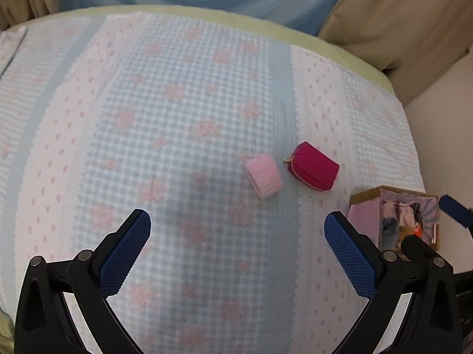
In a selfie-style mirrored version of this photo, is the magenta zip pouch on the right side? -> no
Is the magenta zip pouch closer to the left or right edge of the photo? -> right
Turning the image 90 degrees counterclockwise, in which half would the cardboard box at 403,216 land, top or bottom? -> top
